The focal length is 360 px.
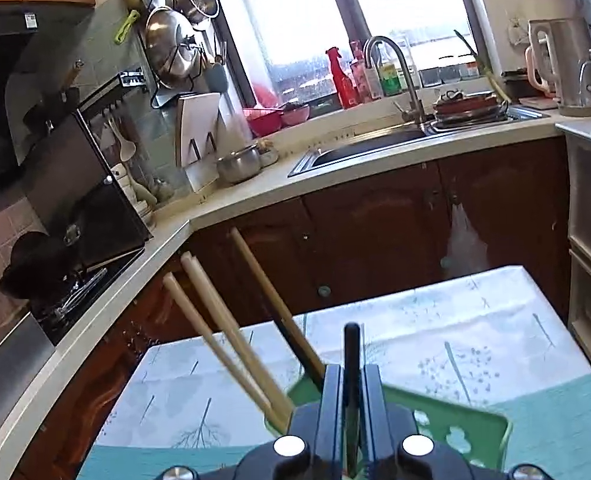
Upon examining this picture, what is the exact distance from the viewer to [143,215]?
1.097 meters

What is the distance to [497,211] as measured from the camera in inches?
33.79

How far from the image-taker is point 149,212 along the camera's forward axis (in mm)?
1128

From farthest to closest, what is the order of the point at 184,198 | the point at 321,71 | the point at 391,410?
the point at 321,71, the point at 184,198, the point at 391,410

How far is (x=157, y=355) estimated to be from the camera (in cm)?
59.4

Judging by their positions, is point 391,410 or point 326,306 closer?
point 391,410

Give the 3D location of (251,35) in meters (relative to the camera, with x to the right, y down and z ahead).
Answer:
(-0.228, -0.925, 1.436)

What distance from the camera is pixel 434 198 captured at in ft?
2.901

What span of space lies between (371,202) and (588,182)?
56.8cm

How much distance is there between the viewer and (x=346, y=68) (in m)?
1.340

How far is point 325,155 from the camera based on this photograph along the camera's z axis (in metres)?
1.158

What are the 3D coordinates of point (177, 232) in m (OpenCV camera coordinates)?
(-0.323, -0.025, 0.952)

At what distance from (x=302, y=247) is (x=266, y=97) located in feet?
2.767

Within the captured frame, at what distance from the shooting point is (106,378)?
59.9 cm

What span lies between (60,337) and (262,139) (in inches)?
42.39

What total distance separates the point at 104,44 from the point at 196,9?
0.377 m

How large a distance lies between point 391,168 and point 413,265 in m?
0.281

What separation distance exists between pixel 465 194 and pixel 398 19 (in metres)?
0.921

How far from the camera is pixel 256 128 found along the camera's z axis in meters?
1.450

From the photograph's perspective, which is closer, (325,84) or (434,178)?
(434,178)

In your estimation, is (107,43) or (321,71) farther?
(321,71)

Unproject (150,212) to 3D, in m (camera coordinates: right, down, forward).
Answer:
(-0.488, -0.101, 1.145)

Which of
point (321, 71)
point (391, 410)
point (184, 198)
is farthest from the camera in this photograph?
point (321, 71)
